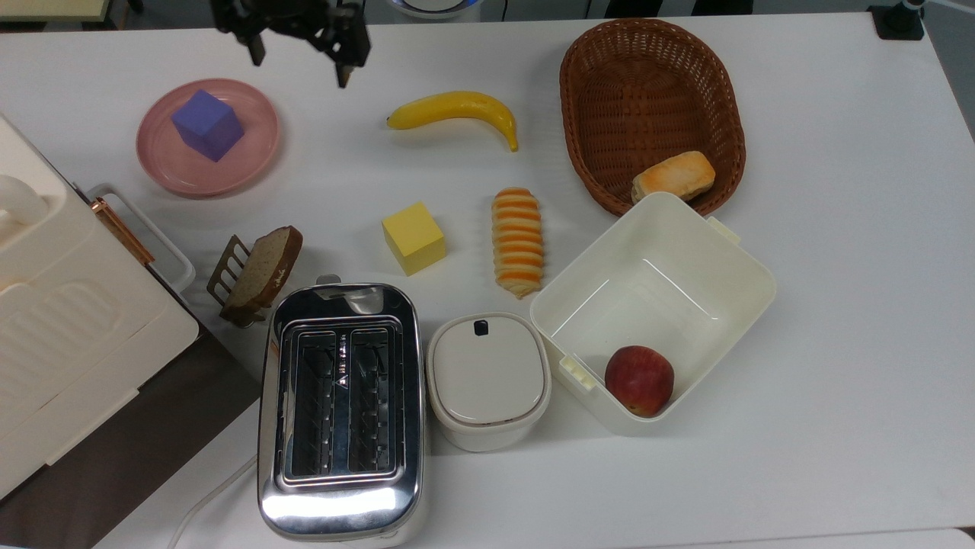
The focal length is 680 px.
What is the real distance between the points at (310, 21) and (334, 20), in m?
0.023
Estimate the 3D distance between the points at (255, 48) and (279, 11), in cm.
12.0
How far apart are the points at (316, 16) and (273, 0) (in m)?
0.050
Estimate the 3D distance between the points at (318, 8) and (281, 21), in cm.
4.7
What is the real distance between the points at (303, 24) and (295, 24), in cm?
0.9
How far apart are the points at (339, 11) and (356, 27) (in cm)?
2.1
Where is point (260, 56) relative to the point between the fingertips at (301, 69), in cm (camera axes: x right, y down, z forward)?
-4.2, -1.2, -0.6
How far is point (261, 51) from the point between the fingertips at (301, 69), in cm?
4.4
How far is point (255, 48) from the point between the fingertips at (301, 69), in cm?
4.9
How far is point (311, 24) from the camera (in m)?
0.634
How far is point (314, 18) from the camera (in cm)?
62.6
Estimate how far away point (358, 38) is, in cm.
64.6
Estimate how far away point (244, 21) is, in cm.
67.4
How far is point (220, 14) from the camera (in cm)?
64.9
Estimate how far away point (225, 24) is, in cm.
66.2
